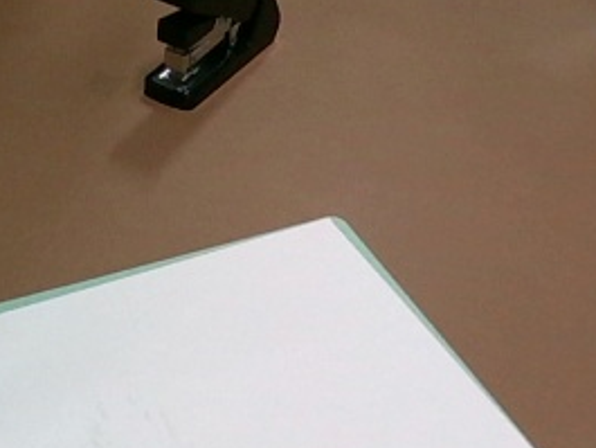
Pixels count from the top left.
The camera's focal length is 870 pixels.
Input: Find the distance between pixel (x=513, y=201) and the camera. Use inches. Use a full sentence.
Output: Pixel (x=513, y=201) appears at a camera distance of 23 inches.
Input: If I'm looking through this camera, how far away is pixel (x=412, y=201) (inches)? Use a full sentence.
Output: The camera's distance to pixel (x=412, y=201) comes out to 23 inches.
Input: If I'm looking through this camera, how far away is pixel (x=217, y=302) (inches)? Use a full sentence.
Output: Looking through the camera, pixel (x=217, y=302) is about 19 inches away.
